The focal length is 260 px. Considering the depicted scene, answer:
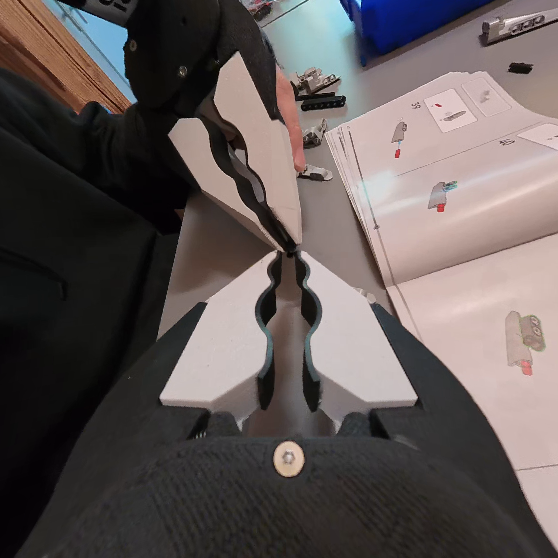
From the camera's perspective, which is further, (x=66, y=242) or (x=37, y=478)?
(x=66, y=242)

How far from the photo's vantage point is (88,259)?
0.26m

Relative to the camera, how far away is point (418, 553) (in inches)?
1.53

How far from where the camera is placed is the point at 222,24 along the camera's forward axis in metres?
0.14

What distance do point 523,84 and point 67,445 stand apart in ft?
1.50

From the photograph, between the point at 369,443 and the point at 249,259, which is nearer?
the point at 369,443

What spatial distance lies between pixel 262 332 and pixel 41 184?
285 millimetres

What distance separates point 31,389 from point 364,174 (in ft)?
1.01

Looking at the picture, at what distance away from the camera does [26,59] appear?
1.765 feet

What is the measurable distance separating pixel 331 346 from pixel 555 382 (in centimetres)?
11.6

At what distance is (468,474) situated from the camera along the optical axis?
0.163 ft

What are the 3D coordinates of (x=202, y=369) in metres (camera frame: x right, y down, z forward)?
(-0.020, 0.024, 0.072)

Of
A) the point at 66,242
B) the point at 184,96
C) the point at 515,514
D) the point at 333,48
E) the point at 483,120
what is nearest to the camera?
the point at 515,514

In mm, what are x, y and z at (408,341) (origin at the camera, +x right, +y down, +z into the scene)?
(40, 19, 79)

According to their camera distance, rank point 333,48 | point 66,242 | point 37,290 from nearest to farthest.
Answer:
point 37,290
point 66,242
point 333,48

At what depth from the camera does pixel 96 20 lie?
3275 mm

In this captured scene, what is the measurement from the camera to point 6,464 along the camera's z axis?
0.616 ft

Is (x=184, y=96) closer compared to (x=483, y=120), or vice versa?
(x=184, y=96)

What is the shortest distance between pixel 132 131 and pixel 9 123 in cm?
10.3

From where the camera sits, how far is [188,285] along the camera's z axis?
25.1cm

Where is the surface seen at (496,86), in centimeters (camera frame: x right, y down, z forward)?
(17.8, -15.6, 20.4)

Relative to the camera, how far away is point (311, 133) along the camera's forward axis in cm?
26.0

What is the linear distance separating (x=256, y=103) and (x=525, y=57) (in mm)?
245
